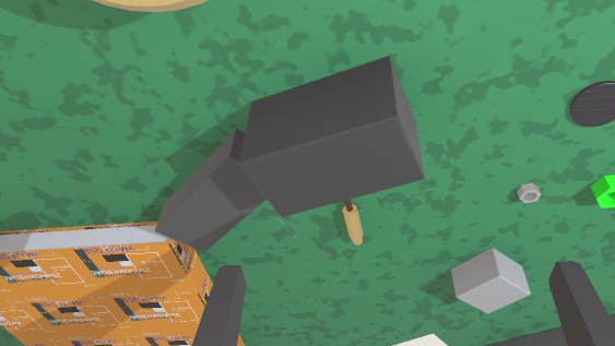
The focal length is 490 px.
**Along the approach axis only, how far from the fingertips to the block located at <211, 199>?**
84 mm ahead.

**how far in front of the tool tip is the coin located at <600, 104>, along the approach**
101 mm from the fingertips.

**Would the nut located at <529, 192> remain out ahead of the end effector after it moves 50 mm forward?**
Yes.

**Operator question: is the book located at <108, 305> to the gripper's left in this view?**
Yes.

